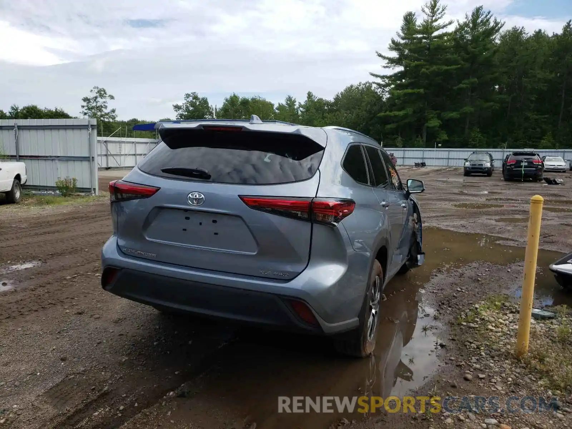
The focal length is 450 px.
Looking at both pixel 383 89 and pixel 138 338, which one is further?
pixel 383 89

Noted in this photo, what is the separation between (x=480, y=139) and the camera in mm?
53875

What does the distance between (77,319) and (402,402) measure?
315 cm

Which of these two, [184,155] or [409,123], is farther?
[409,123]

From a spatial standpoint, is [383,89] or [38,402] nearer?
[38,402]

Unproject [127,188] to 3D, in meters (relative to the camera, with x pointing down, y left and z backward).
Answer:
(-0.19, 1.15, -3.24)

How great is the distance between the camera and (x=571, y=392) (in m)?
3.22

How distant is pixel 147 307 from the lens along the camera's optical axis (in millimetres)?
4703

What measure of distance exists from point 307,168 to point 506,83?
203 feet

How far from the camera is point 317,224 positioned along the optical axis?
2871 millimetres

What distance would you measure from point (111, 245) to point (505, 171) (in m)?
25.0

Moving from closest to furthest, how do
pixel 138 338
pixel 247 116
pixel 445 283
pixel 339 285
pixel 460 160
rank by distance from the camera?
pixel 339 285 → pixel 138 338 → pixel 445 283 → pixel 460 160 → pixel 247 116

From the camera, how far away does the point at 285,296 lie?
9.23 ft

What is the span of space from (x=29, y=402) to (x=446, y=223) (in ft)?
30.8

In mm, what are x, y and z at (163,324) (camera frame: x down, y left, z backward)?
(1055, 1183, -4301)

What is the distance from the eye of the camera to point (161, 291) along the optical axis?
3.10m

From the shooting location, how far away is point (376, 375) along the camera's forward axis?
347 cm

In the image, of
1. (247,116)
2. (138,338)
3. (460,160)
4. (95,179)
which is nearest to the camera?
(138,338)

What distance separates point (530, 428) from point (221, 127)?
2830 millimetres

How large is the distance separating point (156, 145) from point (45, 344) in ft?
6.48

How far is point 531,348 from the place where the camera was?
148 inches

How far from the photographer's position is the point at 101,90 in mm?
61062

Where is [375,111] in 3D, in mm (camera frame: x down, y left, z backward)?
(-14042, -12101, -60594)
